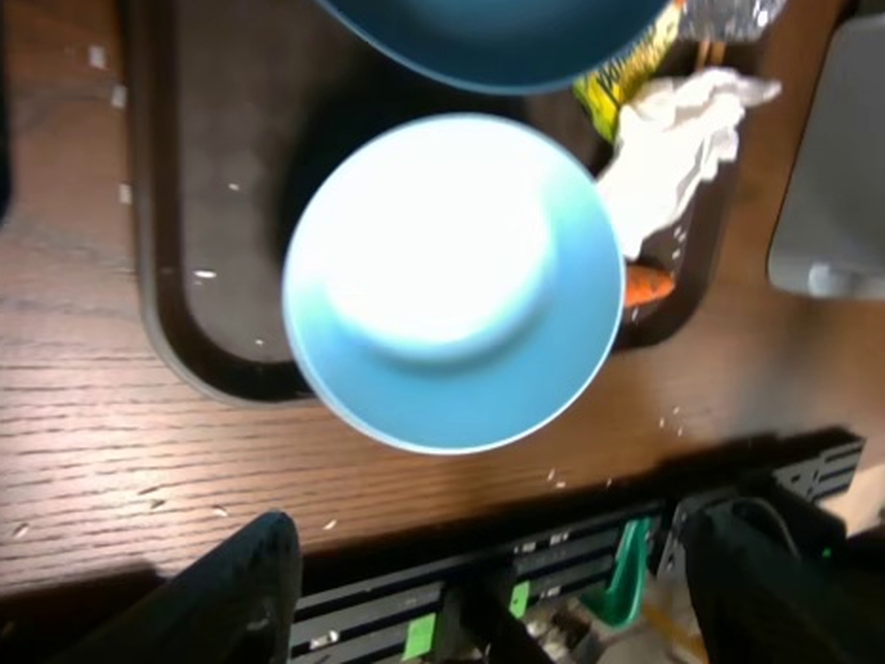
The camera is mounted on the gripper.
Which vertical direction in the image takes the gripper away from the white napkin at x=677, y=135, down or up? down
left or right: gripper position relative to the bowl at x=454, y=268 in the image? right
Which direction, right or left, would a robot push the black tray at x=264, y=92 to get it to the bowl at x=454, y=268? right
Please indicate whether the white napkin at x=677, y=135 is to the left or right of the robot's gripper in the image. right
Toward the black tray at x=264, y=92 in the image: is the bowl at x=454, y=268 moved up or down? up
